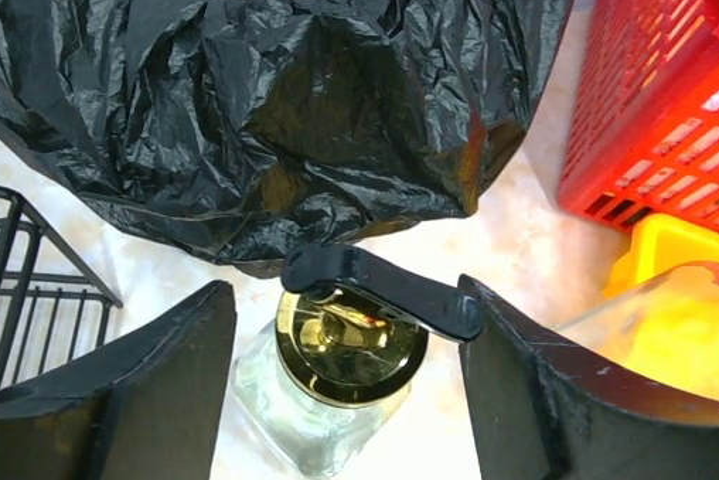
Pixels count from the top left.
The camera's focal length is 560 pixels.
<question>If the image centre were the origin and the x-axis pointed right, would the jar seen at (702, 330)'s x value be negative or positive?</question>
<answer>positive</answer>
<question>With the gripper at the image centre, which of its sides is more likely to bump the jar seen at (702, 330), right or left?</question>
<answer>right</answer>
